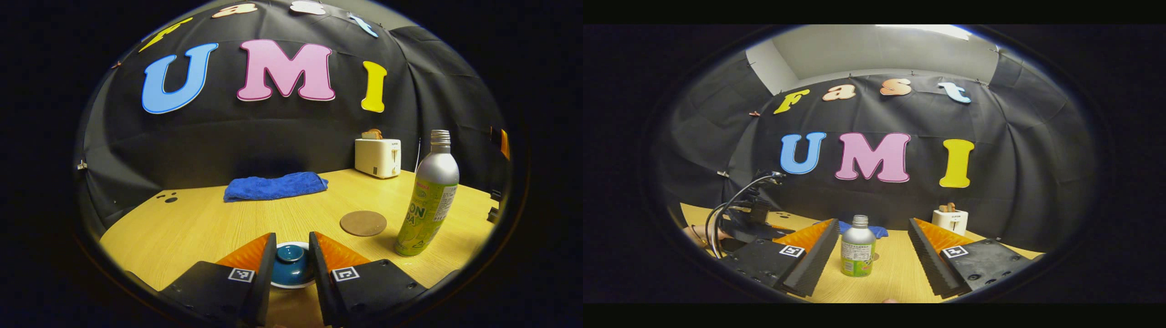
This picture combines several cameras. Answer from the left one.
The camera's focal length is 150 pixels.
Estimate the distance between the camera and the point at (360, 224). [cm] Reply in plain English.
Around 23.6 cm.

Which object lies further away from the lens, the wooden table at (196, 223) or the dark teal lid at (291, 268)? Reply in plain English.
Probably the wooden table.

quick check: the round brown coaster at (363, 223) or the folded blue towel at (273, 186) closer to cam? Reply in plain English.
That would be the round brown coaster.

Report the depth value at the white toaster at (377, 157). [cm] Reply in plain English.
It's about 50.2 cm away.

